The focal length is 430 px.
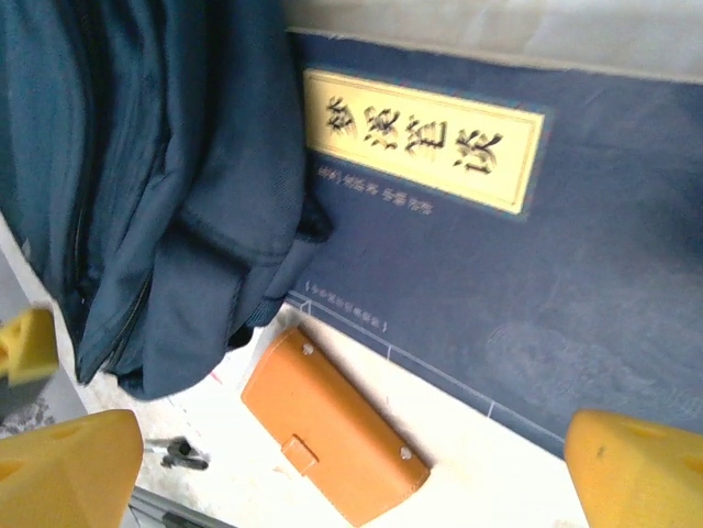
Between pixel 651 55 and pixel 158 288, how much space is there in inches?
7.15

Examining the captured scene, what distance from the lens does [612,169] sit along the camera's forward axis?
11.3cm

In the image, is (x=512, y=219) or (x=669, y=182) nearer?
(x=669, y=182)

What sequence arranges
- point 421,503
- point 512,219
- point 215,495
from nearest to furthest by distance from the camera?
1. point 512,219
2. point 421,503
3. point 215,495

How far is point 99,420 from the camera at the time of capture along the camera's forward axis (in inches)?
3.24

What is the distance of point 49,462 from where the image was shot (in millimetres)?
68

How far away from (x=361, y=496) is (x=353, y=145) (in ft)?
0.600

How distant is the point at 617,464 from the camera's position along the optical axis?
78 millimetres

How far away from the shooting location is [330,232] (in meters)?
0.187

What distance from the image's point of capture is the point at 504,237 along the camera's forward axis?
141 millimetres

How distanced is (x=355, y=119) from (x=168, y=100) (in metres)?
0.064

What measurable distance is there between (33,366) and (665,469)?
0.263 meters

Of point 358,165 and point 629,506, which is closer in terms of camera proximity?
point 629,506

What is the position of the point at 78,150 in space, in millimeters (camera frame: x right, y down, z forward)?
(-100, -43, 157)

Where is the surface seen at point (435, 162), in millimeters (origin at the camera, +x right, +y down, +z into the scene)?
(28, -36, 144)

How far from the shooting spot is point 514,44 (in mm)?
126

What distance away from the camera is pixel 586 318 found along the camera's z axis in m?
0.140
